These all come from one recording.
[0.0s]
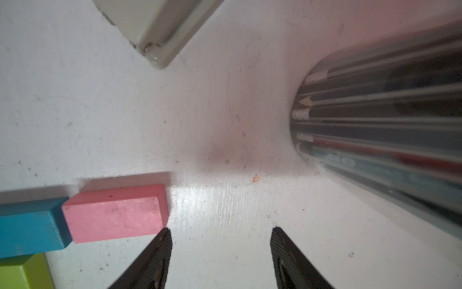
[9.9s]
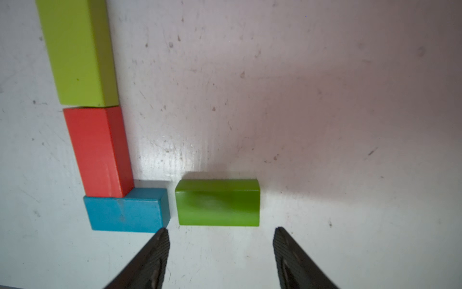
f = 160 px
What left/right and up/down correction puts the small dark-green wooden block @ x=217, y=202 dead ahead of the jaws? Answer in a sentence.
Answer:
Correction is 0.6 centimeters left and 0.2 centimeters up.
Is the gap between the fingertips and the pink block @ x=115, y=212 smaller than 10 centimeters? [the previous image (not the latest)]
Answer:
Yes.
